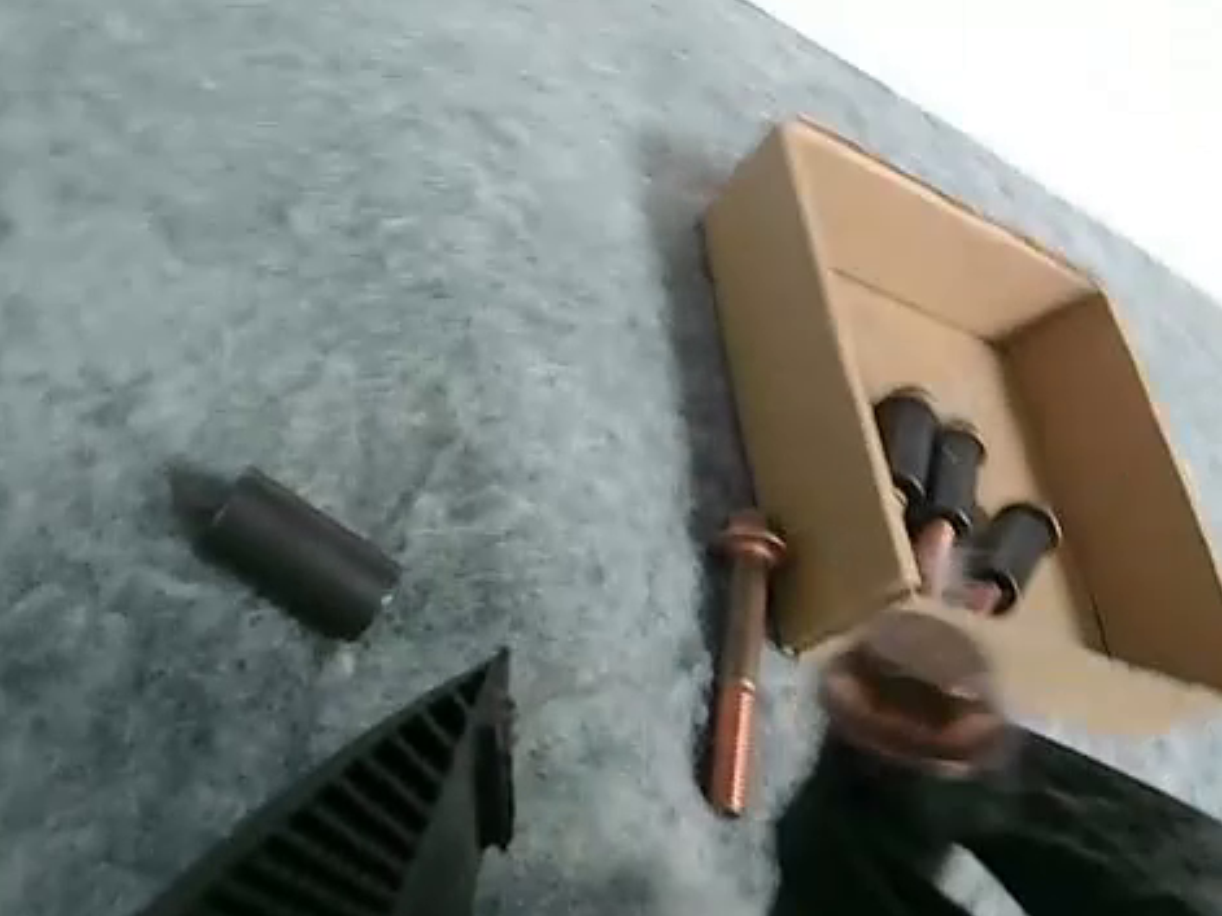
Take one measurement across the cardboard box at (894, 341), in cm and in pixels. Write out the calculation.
Actual span ~ 18.0 cm
Edge pixels: (808, 124), (1044, 714)
Apparent span = sqrt((1044 - 808)**2 + (714 - 124)**2) = 635 px
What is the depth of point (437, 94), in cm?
32.1
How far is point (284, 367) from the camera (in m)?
0.24
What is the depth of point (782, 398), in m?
0.31
